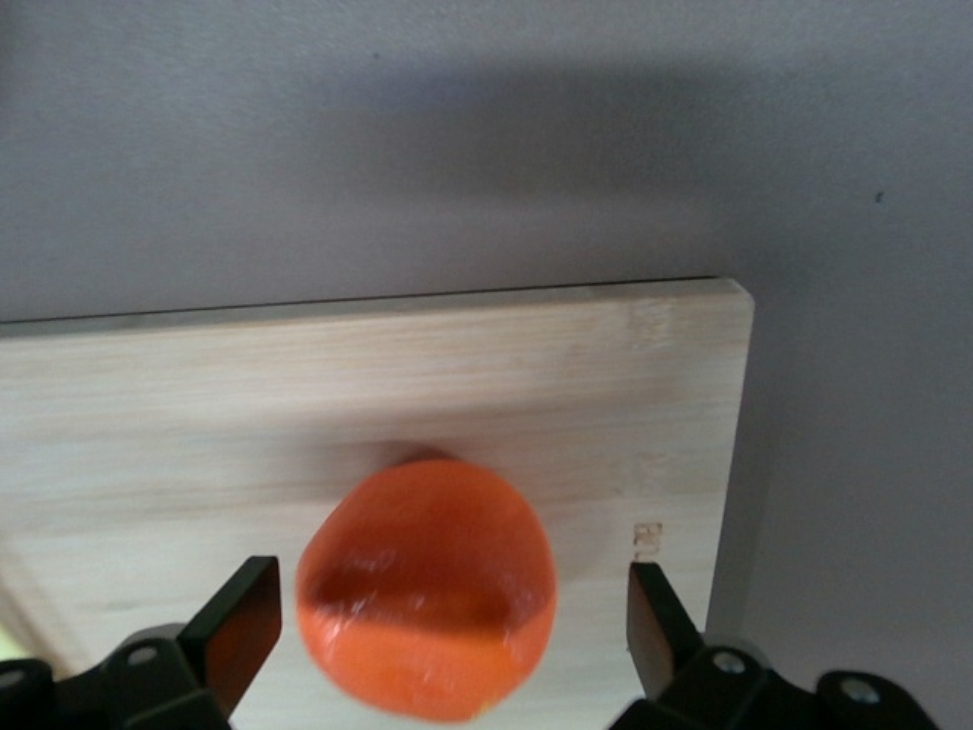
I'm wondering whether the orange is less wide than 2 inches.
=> No
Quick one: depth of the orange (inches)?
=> 5.8 inches
